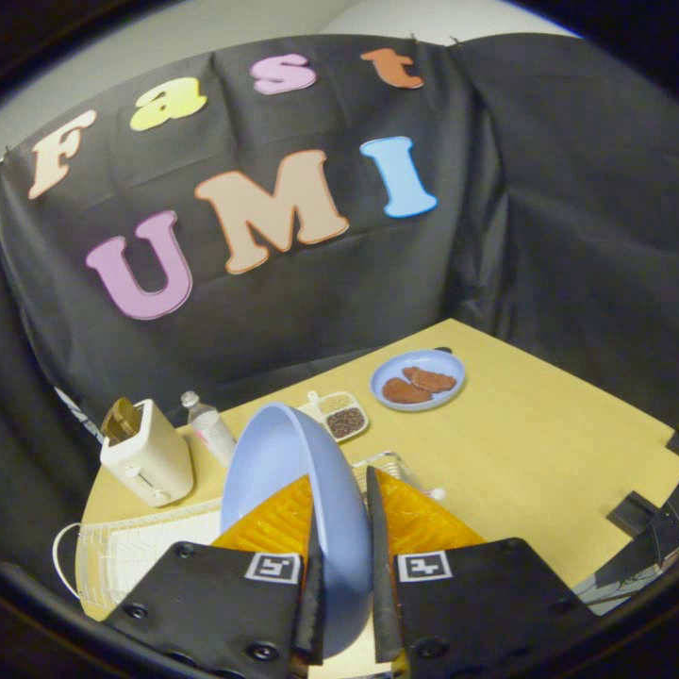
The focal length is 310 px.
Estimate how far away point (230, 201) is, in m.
0.684
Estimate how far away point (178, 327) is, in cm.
79.5
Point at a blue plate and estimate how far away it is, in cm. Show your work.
Position in the image: (430, 359)
Edges: (371, 390), (464, 371)
Size in the image = sqrt((464 - 371)^2 + (390 - 371)^2) = 95 px
True size ≈ 20.8 cm
Depth = focal length * true size / size in the image = 310 * 20.8 / 95 = 67.9 cm
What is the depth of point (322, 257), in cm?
82.8
